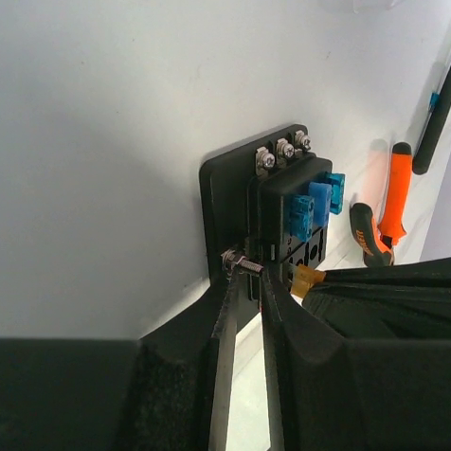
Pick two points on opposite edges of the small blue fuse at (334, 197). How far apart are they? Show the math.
Physical size ~ 1.8 cm
Endpoints: (334, 173), (334, 213)
Size in pixels = 213 - 173 = 40 px
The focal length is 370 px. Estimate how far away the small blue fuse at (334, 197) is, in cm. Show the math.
Distance = focal length * physical size / size in pixels = 370 * 1.8 / 40 = 16.6 cm
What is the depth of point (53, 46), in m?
0.083
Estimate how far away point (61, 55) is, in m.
0.084
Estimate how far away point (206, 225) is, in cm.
14.2
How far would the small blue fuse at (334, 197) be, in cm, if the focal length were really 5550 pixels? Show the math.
Distance = focal length * physical size / size in pixels = 5550 * 1.8 / 40 = 249.8 cm
